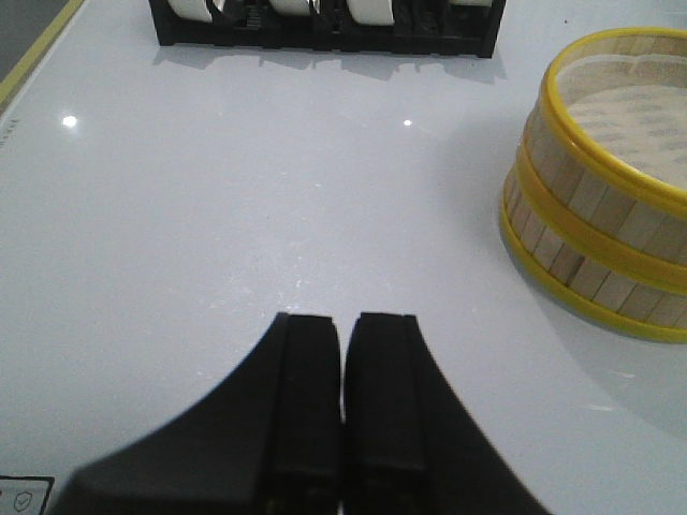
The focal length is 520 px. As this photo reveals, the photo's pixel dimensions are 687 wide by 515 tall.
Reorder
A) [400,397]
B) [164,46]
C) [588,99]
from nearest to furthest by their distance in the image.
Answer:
[400,397]
[588,99]
[164,46]

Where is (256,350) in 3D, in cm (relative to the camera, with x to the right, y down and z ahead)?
(-1.6, 2.1, 9.7)

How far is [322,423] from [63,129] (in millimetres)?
541

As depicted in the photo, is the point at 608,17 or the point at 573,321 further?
the point at 608,17

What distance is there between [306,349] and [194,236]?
357 mm

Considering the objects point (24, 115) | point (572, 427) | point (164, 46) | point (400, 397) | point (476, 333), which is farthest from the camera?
point (164, 46)

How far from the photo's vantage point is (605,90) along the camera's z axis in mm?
433

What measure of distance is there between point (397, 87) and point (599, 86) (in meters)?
0.225

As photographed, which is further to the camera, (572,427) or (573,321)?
(573,321)

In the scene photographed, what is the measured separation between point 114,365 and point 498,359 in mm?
263

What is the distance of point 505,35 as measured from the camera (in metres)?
0.680

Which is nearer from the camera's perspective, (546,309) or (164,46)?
(546,309)

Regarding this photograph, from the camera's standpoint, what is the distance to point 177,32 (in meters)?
0.635

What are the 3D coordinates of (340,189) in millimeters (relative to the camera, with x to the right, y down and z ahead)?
(-3, -41, 481)

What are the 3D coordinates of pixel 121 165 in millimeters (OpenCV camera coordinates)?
(-207, -63, 493)

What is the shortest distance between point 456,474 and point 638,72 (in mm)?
468

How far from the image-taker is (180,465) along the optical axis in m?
0.066

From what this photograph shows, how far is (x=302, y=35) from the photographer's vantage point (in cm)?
62.8

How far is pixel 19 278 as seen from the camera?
403 mm

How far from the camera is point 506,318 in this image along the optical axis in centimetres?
39.2

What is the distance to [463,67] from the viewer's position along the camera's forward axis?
2.060ft

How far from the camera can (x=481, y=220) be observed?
45.9 cm

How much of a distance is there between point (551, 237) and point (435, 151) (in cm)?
17.2
